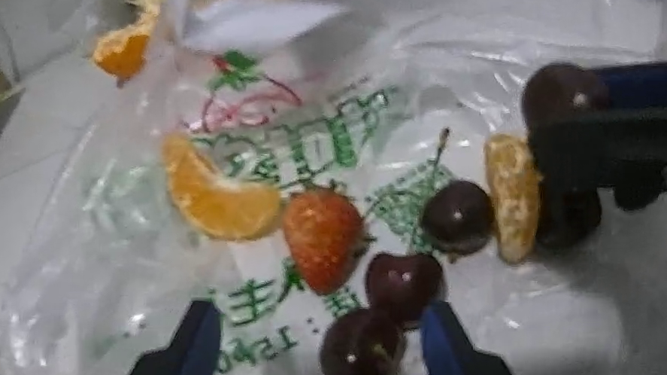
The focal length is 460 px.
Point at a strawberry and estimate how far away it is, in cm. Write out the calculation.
Location: (322, 226)
Edges: (307, 189), (345, 281)
Span in the image = √((345 − 307)² + (281 − 189)²) = 100 px
Actual span ≈ 3.8 cm
Distance from the camera = focal length × actual span ÷ span in the image = 460 × 3.8 ÷ 100 = 17.5 cm
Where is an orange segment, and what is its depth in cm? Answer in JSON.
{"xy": [227, 209], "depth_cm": 20.2}
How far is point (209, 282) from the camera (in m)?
0.196
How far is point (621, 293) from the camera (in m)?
0.141
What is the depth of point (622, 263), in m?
0.148
